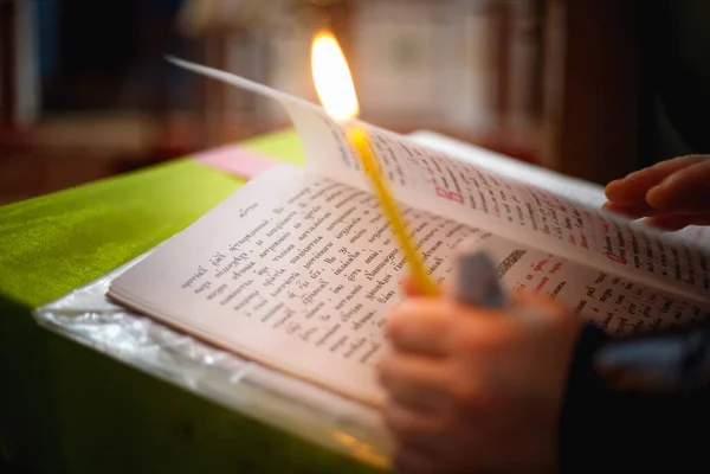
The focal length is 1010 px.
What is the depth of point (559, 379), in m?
0.315
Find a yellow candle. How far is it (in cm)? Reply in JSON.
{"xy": [392, 211], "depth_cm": 33.3}
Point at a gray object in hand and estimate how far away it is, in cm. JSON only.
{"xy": [479, 282], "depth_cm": 31.9}
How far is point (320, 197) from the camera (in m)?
0.472
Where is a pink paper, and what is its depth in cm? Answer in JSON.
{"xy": [236, 160], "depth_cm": 61.0}
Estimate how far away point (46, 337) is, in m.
0.381
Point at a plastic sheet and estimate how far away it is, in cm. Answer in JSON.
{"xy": [215, 371], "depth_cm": 36.4}
